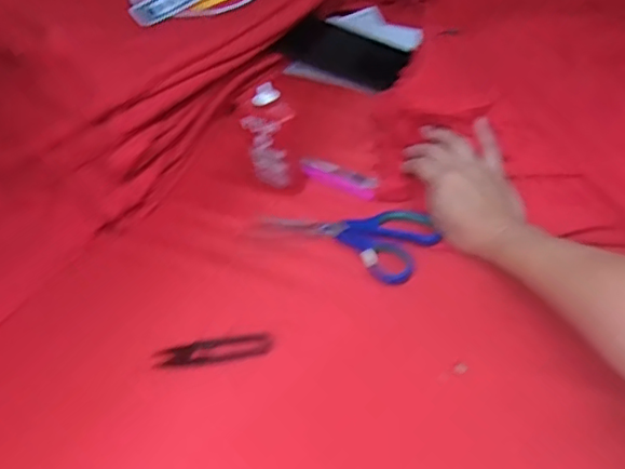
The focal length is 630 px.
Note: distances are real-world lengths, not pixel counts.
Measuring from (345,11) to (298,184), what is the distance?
0.370 metres

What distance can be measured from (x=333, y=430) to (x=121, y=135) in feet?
1.037

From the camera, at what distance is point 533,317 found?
0.520 metres

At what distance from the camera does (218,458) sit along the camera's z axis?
470mm

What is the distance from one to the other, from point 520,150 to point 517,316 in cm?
17.5

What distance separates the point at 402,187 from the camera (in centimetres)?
63.6

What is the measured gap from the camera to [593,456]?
43.9cm

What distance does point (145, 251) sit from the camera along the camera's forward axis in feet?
2.036

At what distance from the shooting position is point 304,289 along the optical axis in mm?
567

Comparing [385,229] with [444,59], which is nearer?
[385,229]

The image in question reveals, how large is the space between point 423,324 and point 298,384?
118 millimetres

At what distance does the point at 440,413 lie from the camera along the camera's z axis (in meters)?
0.479

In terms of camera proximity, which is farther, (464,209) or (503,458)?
(464,209)

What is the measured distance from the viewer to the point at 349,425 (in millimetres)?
477

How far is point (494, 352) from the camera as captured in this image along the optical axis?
0.509m

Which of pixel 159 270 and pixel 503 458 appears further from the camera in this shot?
pixel 159 270

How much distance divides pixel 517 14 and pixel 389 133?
248 millimetres

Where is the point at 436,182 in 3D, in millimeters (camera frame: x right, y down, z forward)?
(114, -48, 574)

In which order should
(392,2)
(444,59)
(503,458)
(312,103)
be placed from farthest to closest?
(392,2) > (312,103) > (444,59) > (503,458)

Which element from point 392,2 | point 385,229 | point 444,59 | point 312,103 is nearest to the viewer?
point 385,229

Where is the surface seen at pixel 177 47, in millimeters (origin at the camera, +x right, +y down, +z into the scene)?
(-138, -191, 650)

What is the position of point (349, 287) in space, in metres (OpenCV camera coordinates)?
(0.033, 0.048, 0.563)

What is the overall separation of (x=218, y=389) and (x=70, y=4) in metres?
0.426
